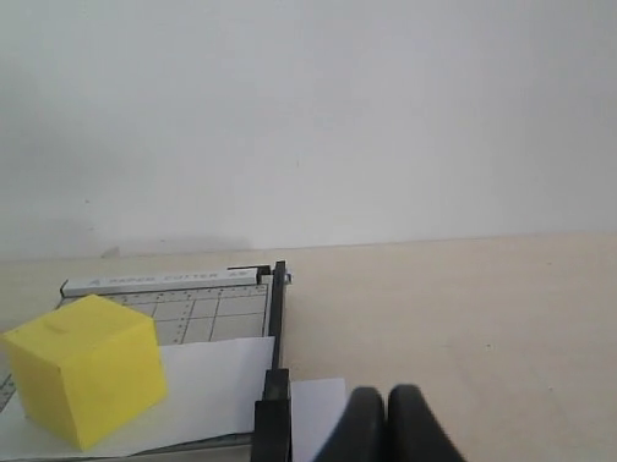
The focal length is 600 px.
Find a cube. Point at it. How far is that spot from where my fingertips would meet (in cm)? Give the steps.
Where the fingertips would meet: at (386, 431), depth ~ 12.1 cm
Cube: at (87, 366), depth ~ 34.5 cm
Ahead = object depth - fingertip depth = 34.5 - 12.1 = 22.4 cm
Right of the fingertips ~ -16.9 cm
Down from the fingertips ~ 2.6 cm
Straight-line distance = sqrt(ahead**2 + right**2 + down**2) = sqrt(22.4**2 + (-16.9)**2 + 2.6**2) = 28.2 cm
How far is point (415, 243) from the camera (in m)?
0.70
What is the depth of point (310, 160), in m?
0.65
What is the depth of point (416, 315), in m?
0.56
